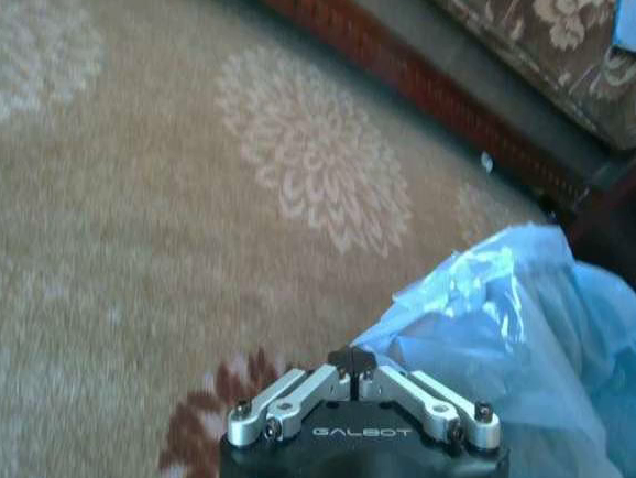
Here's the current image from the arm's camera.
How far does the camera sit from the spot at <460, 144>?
116.8 centimeters

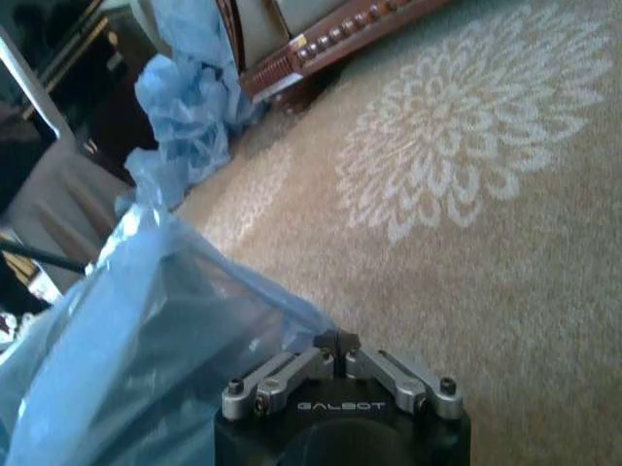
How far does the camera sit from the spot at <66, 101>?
180.6 centimeters

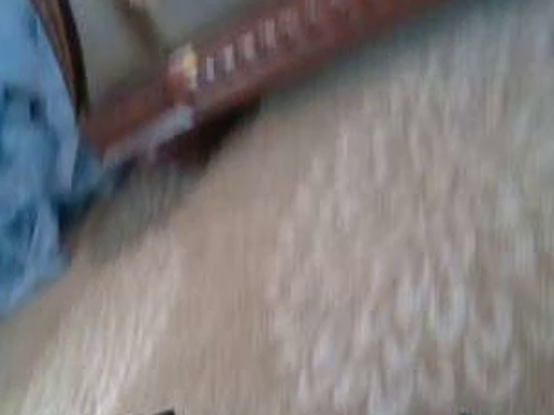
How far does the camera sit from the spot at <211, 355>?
71.4 centimeters

